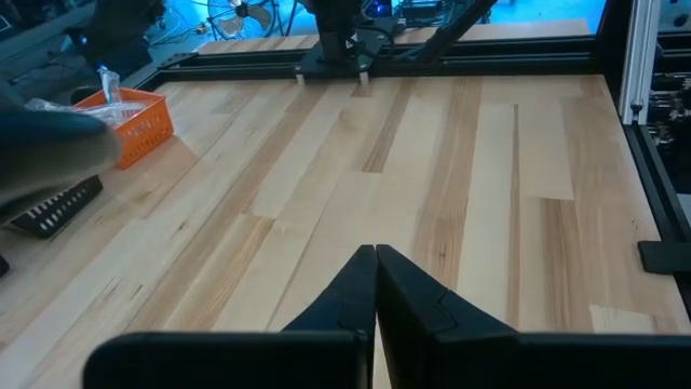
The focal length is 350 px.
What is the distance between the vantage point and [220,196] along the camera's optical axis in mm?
395

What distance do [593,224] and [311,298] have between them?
0.779 ft

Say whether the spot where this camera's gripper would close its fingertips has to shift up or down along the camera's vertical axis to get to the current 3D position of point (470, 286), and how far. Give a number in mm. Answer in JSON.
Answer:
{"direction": "down", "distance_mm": 48}

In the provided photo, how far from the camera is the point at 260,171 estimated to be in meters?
0.416

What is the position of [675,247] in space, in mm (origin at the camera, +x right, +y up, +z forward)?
(237, -36, 250)

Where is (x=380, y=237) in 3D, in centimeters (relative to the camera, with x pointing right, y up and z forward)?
(2.9, -3.5, 31.3)

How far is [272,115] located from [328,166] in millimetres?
165

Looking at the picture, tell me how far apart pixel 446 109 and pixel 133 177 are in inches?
16.38

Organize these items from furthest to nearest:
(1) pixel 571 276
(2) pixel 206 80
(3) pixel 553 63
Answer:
(2) pixel 206 80 > (3) pixel 553 63 > (1) pixel 571 276

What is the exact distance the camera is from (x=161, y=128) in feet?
1.630

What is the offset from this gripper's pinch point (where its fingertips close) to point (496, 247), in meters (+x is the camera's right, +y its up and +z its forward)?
(0.110, -0.022, 0.174)

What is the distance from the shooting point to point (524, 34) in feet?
1.748

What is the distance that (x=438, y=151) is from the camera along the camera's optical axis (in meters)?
0.384

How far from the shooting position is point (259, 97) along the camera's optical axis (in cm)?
56.0

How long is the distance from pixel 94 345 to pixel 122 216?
0.160 meters

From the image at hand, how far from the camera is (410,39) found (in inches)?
23.52

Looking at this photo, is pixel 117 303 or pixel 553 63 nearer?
pixel 117 303

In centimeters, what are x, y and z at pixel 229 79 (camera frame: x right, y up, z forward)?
(-21.5, 21.5, 63.2)

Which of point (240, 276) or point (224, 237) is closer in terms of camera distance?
point (240, 276)

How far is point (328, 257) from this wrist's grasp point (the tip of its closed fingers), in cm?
20.1

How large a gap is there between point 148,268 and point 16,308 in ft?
0.416

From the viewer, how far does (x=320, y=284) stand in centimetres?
28.8

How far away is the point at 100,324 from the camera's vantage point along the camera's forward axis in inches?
11.69

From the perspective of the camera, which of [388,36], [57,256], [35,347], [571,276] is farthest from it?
[388,36]

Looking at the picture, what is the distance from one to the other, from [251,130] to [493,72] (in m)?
0.346

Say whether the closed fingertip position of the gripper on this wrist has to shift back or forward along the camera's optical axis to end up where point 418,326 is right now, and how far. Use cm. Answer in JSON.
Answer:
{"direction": "back", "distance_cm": 4.6}
